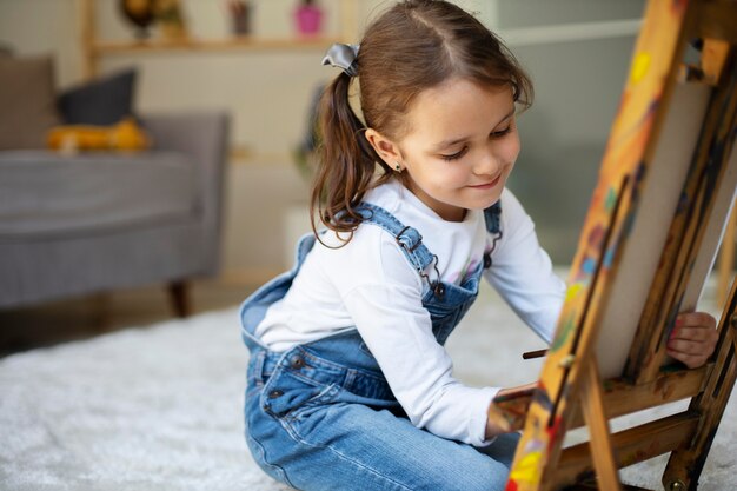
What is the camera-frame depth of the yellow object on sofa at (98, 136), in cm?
243.4
